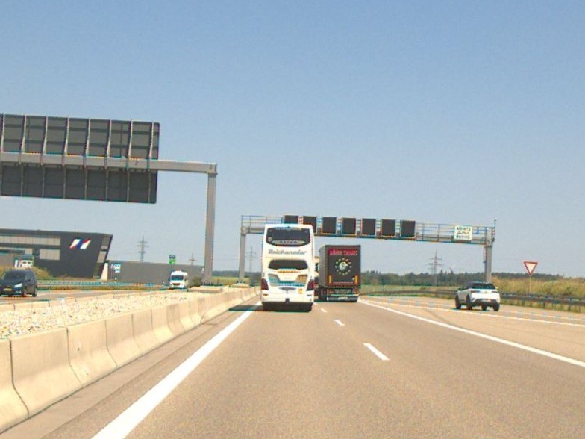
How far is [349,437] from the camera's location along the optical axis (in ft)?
39.7

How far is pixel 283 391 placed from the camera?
663 inches

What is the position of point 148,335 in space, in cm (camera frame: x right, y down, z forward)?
(-309, 237, 2587)

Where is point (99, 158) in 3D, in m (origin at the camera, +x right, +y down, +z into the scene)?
(-10.48, -3.12, 65.80)

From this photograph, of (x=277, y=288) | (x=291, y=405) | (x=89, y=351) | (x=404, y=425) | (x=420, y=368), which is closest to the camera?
(x=404, y=425)

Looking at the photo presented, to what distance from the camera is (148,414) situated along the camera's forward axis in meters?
13.8

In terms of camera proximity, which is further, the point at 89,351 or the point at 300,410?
the point at 89,351

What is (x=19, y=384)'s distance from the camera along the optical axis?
13012mm

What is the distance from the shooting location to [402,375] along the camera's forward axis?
20.0 m

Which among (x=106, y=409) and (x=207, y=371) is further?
(x=207, y=371)

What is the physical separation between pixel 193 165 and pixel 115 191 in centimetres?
461

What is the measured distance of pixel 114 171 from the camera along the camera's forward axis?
215 ft

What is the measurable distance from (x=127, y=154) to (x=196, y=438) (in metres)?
55.0

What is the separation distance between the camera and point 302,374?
2009cm

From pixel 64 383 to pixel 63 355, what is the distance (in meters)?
0.50

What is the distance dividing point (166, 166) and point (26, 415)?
52.6m

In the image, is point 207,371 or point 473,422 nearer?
point 473,422

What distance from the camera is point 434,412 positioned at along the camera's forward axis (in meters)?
14.4

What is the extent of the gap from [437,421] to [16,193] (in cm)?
5490

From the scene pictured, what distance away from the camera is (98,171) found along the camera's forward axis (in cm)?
6556

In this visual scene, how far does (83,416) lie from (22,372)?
876 mm

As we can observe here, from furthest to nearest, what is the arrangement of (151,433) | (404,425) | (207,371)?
1. (207,371)
2. (404,425)
3. (151,433)

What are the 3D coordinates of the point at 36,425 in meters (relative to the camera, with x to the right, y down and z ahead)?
(-2.70, 2.06, 12.63)
